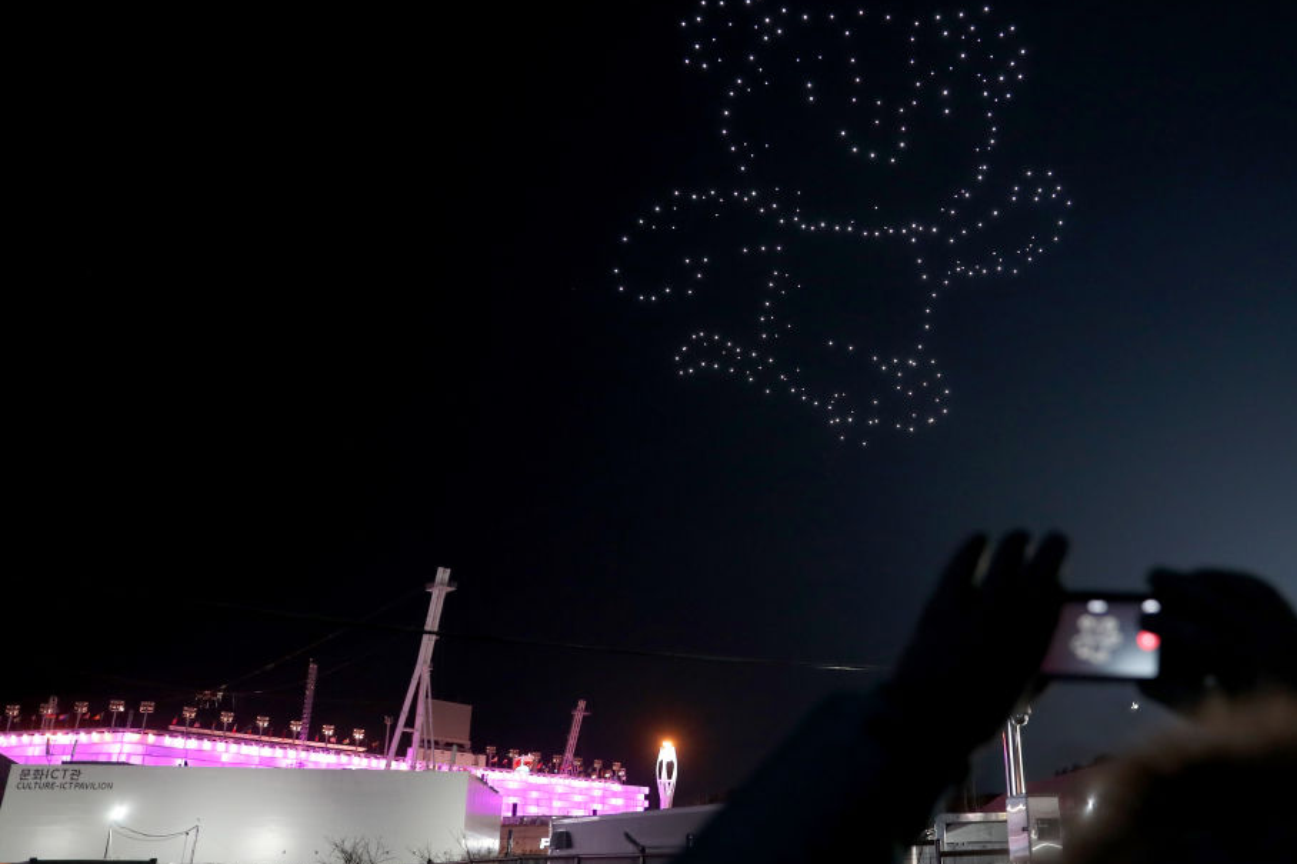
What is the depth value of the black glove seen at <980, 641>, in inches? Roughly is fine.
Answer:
roughly 37 in
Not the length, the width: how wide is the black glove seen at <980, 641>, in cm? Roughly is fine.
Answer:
roughly 11 cm
